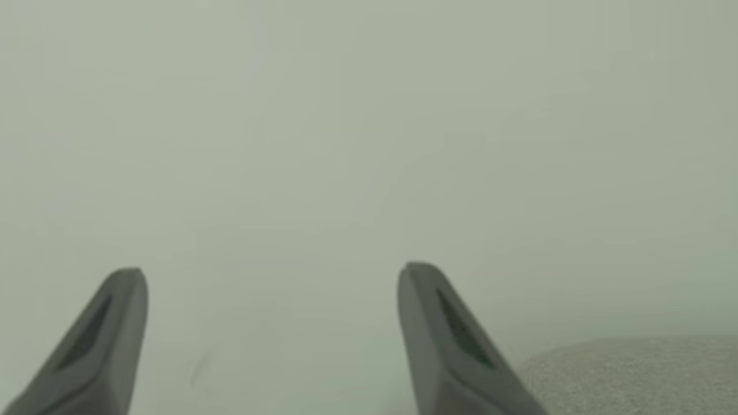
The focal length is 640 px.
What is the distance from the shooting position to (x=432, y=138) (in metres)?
0.444

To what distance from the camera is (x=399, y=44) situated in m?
0.416

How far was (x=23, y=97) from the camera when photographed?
1.406 feet

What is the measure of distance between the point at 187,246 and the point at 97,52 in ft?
0.511

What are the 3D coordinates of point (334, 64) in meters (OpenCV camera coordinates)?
(-0.022, -0.090, 0.422)

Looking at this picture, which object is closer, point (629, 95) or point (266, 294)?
point (629, 95)

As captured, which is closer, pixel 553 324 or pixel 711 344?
pixel 711 344

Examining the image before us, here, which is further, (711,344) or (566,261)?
(566,261)

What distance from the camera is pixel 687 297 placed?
494mm

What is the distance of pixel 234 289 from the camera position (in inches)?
19.59

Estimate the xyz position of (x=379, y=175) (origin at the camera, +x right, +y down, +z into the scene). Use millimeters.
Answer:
(7, -21, 455)

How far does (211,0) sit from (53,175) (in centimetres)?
18.0

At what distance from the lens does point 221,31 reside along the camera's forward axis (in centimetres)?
41.2

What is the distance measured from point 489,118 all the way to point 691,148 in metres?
0.124

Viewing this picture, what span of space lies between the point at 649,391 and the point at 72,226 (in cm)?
39.7

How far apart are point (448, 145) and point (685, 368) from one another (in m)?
0.187

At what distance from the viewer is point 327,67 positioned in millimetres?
422

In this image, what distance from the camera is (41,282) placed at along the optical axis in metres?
0.497

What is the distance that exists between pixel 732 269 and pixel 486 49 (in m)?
0.231

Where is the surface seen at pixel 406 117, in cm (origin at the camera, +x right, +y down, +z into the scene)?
(2.3, -5.7, 43.7)

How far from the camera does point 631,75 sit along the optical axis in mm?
427
